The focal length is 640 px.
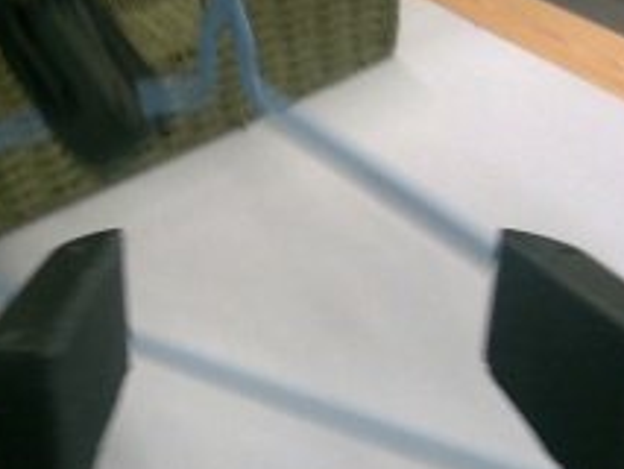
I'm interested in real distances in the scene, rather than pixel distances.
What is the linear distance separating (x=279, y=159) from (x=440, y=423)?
7.70 inches

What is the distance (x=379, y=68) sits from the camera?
473 millimetres

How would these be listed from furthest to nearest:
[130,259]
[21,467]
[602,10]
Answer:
[602,10], [130,259], [21,467]

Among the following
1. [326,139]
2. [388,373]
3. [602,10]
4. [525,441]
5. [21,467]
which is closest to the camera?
[21,467]

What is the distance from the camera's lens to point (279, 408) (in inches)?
11.53

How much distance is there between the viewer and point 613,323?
3.04 inches

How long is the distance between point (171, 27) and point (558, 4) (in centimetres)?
161.9

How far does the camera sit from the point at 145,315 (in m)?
0.329

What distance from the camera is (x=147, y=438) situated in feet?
0.926

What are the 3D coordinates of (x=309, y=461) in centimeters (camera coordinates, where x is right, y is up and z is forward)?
(-0.2, -9.9, 27.6)

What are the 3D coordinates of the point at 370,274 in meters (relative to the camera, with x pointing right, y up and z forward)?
(0.030, -0.021, 0.345)

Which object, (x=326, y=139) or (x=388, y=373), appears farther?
(x=326, y=139)

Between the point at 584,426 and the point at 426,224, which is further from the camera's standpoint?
the point at 426,224

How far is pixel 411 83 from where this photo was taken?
0.461 metres

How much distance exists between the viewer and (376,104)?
1.459ft

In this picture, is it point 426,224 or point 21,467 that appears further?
point 426,224

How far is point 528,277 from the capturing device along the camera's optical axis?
0.308 ft

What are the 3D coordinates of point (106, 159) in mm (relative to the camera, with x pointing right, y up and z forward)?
(-52, 19, 156)

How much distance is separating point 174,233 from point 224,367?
9.7 centimetres

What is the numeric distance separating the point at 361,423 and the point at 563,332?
0.214 metres

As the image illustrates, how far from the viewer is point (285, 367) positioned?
30.7cm

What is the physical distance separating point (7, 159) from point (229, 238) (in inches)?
5.24

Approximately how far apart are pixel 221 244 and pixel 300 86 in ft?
0.465
